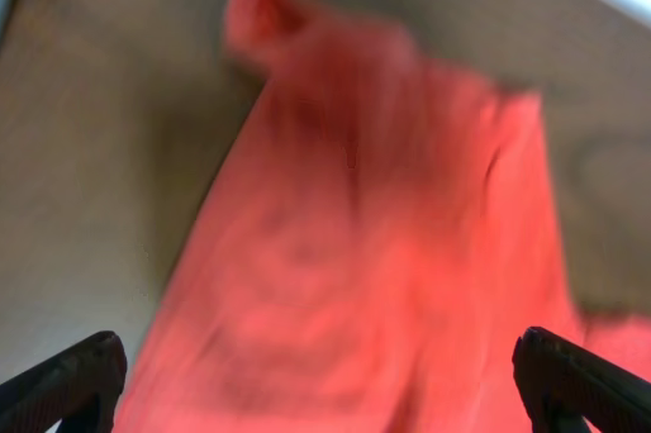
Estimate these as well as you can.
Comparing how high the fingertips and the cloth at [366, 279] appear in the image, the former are lower.
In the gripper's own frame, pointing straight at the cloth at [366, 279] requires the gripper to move down.
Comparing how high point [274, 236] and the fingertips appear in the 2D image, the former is higher.
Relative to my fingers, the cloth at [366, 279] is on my right.
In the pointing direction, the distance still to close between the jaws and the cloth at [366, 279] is 9.0 cm.
